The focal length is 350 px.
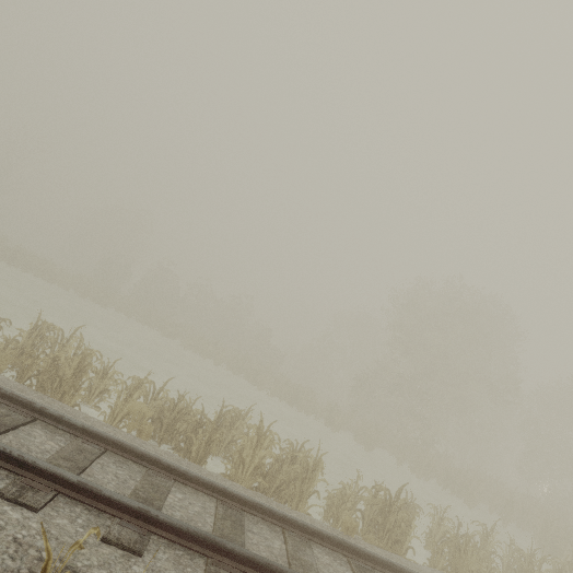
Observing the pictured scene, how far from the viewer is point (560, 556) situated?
52.1ft

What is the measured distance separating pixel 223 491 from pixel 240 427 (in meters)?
4.78

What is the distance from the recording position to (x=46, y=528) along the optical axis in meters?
3.95

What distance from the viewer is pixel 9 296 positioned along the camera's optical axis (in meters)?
21.1

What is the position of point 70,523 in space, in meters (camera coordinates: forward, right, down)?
(4.17, -2.38, 2.61)

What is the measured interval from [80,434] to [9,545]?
246cm

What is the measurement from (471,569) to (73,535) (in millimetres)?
9208

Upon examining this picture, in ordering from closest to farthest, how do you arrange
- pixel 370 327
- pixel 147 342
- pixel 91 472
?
pixel 91 472, pixel 147 342, pixel 370 327

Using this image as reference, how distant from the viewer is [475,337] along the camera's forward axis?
84.2 feet

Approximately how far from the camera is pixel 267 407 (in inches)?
946

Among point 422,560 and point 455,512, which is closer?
point 422,560

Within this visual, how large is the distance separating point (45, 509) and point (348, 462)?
1711 centimetres

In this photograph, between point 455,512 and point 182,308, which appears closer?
point 455,512

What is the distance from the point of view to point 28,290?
87.1 ft

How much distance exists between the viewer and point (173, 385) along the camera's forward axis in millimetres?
18452

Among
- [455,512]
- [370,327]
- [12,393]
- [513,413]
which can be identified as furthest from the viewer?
[370,327]

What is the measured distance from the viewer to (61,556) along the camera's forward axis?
3.77 metres

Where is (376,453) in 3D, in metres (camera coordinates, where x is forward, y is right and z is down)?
(24.81, 6.32, 11.51)

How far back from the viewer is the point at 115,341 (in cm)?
2273

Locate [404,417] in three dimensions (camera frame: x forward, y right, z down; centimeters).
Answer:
(2821, 943, 1036)

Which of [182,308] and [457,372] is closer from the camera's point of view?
[457,372]

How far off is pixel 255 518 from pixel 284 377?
2355 cm
